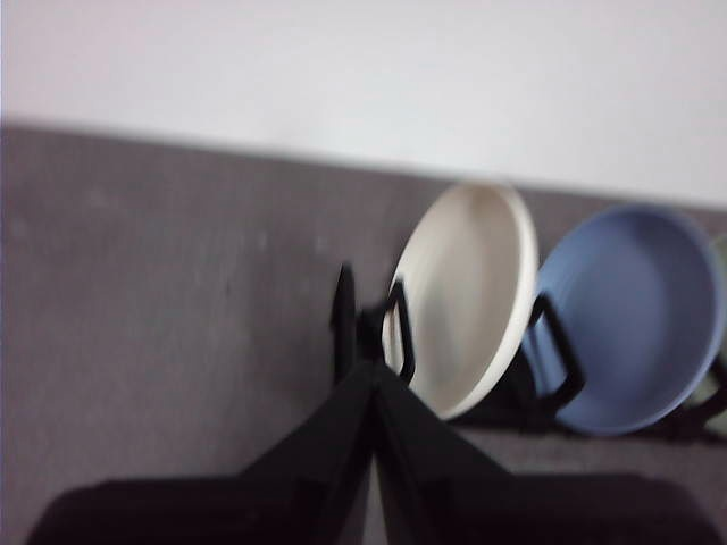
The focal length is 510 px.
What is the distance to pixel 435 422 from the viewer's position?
96 millimetres

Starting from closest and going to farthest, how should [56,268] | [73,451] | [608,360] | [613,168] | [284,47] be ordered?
[73,451] < [608,360] < [56,268] < [284,47] < [613,168]

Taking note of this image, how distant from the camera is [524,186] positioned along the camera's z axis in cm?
76.3

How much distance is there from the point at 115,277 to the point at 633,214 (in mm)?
475

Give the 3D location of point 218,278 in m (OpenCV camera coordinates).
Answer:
(-0.154, 0.006, 0.519)

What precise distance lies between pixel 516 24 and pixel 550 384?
41.1 centimetres

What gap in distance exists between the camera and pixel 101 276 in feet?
1.615

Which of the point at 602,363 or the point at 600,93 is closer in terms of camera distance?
the point at 602,363

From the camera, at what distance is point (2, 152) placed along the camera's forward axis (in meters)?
0.594

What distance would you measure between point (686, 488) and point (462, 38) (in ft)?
1.706

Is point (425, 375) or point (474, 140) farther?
point (474, 140)

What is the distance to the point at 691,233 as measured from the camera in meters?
0.397

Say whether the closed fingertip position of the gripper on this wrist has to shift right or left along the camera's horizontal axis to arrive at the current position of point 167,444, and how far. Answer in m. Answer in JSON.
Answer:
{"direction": "left", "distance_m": 0.156}

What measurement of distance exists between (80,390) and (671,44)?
73.2cm

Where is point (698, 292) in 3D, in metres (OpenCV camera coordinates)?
(0.249, 0.015, 0.396)

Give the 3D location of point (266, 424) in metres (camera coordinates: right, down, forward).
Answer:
(-0.086, 0.123, 0.420)

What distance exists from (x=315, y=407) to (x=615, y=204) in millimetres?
569

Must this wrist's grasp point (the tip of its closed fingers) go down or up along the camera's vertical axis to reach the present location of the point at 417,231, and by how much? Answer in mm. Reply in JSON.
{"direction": "up", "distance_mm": 69}

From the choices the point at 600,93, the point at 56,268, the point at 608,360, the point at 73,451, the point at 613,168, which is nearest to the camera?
the point at 73,451

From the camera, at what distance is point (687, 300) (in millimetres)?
406

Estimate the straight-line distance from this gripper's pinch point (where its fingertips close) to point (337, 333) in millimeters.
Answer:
335

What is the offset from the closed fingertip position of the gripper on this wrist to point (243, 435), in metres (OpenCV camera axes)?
(-0.102, 0.099, 0.286)

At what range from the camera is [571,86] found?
660 mm

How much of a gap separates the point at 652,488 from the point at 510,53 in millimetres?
654

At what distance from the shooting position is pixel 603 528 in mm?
51

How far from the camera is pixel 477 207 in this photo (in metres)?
0.428

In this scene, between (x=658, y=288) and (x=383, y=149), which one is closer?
(x=658, y=288)
